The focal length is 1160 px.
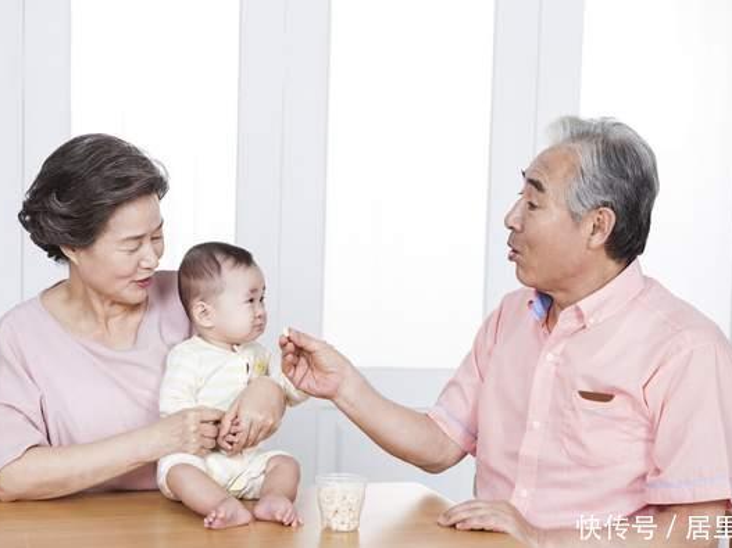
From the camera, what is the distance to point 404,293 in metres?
3.70

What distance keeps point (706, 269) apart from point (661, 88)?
61 centimetres

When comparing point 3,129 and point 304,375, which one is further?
point 3,129

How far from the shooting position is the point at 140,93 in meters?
3.54

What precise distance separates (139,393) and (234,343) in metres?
0.21

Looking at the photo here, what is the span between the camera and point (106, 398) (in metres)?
2.17

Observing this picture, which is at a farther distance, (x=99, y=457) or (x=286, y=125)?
(x=286, y=125)

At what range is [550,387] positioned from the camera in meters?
2.18

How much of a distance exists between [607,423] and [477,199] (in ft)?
5.52

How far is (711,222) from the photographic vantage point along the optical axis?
12.4 ft

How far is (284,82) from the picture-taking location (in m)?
3.55

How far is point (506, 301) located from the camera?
2414mm

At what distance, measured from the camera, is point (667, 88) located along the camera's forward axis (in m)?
3.76

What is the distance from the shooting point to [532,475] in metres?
2.19

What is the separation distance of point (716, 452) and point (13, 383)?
1250 millimetres

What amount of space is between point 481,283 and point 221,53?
3.58 ft

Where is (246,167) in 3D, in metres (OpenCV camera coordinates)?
(-0.37, -0.33, 3.54)

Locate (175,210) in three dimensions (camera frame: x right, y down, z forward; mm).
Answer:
(-584, -196, 3555)

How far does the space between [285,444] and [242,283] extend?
61.0 inches

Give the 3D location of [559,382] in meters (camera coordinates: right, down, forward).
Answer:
(0.36, 0.20, 2.17)

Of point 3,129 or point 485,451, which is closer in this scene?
point 485,451
